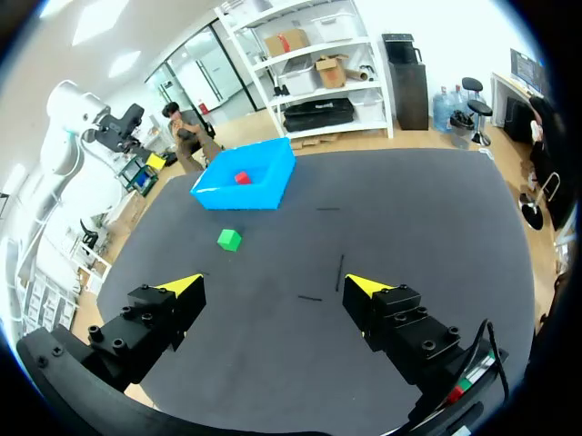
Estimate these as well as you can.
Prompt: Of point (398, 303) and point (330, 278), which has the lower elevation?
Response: point (330, 278)

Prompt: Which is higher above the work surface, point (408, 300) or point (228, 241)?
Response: point (408, 300)

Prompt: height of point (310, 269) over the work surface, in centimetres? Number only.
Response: 0.0

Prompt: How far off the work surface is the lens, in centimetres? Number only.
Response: 26.3

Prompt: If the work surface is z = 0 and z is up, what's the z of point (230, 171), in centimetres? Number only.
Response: 1.6

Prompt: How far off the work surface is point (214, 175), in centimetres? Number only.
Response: 4.8

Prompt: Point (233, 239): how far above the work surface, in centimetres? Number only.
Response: 2.1

